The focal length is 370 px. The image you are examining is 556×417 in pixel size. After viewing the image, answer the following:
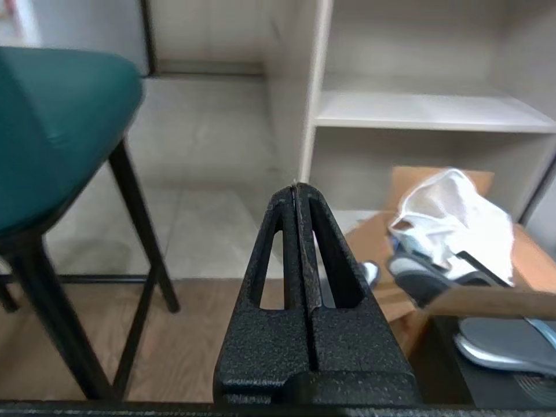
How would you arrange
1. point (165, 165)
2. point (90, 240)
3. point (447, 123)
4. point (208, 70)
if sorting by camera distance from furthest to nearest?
point (208, 70), point (165, 165), point (90, 240), point (447, 123)

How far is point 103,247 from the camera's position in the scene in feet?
3.458

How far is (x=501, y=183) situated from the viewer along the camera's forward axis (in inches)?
39.01

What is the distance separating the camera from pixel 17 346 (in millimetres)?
791

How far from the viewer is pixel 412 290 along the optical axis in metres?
0.662

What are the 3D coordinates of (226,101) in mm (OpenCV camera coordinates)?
(-281, -580, 2002)

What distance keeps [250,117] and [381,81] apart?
0.971 metres

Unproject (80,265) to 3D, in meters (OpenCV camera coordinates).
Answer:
(-0.538, 0.155, 0.992)

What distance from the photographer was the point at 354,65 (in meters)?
1.016

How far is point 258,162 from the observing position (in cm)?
150.6

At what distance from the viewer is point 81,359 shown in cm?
45.0

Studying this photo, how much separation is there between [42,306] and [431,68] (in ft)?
3.476

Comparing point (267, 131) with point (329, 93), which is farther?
point (267, 131)

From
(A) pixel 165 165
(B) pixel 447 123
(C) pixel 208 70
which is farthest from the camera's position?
(C) pixel 208 70

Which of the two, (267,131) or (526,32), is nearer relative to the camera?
(526,32)

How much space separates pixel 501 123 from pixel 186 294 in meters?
0.829

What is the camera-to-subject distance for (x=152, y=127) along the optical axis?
170.7 cm

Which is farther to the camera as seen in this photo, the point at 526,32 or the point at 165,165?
the point at 165,165

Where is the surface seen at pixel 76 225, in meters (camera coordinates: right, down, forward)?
(-0.622, 0.051, 1.123)

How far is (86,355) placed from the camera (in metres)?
0.453

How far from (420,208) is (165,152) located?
107.1 cm

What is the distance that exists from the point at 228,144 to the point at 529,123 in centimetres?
110.3

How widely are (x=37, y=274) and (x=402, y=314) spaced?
22.41 inches
